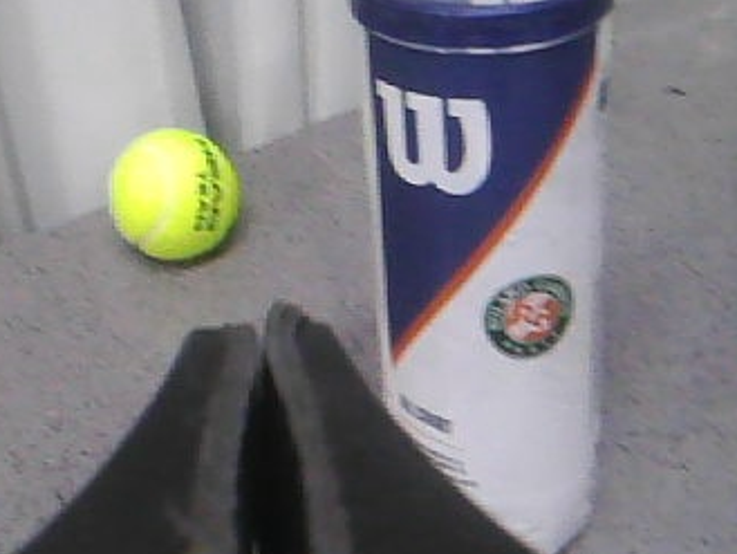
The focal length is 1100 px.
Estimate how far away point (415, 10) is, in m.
0.289
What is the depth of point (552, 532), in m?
0.382
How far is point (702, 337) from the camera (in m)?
0.482
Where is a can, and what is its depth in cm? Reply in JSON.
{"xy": [482, 7], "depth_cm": 28.3}
